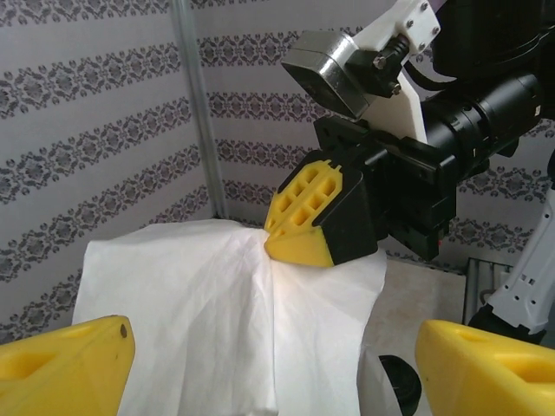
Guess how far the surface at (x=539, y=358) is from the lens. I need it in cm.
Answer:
about 7.0 centimeters
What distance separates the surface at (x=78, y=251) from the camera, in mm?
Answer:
about 734 millimeters
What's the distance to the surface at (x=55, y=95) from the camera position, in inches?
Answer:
about 25.1 inches
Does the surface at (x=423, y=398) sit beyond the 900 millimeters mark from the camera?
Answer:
no
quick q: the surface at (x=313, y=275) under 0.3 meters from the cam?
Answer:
yes
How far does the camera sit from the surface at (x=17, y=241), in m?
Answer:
about 0.625 meters
